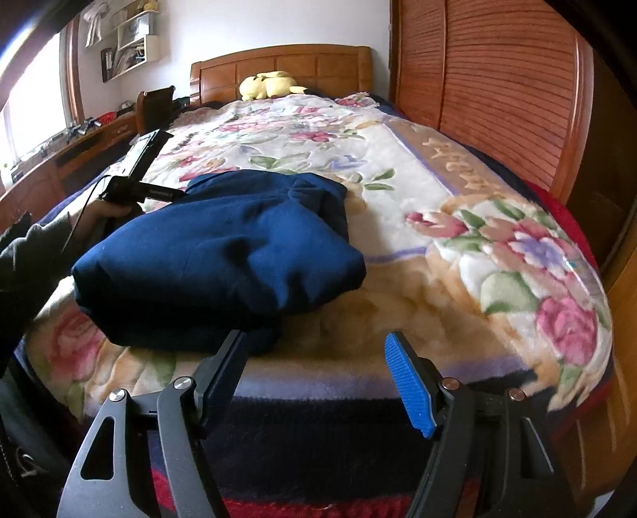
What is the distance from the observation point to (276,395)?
15.8 centimetres

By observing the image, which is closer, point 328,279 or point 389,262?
point 328,279

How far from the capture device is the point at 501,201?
0.363 meters

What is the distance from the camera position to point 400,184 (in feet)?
1.454

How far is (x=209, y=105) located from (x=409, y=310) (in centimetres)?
196.9

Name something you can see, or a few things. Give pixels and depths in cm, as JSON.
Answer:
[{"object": "wooden headboard", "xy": [319, 66], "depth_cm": 154.3}, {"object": "yellow plush toy", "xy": [271, 84], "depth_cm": 142.7}, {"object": "floral blanket", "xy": [418, 223], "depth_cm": 33.9}]

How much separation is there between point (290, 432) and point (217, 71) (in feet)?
7.519

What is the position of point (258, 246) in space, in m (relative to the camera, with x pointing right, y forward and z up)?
(-0.042, 0.170, 0.018)

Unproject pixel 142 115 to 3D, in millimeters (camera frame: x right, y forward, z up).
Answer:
(-1124, 1018, 992)

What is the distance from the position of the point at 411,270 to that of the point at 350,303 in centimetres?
9.0

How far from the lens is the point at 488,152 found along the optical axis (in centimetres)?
64.8

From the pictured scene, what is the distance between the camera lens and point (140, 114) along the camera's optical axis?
3.266ft

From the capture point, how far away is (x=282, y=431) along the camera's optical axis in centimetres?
13.7

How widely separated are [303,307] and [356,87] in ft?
7.639

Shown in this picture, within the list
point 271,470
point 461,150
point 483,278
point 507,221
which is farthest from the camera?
point 461,150

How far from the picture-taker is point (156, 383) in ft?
0.521

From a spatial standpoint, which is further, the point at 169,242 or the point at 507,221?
the point at 507,221

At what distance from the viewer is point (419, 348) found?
0.180 metres
